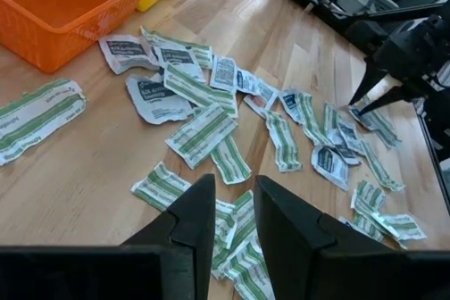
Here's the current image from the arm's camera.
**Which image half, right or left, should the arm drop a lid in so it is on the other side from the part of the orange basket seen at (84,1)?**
right

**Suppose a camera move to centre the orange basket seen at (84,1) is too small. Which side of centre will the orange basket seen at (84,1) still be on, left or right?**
left

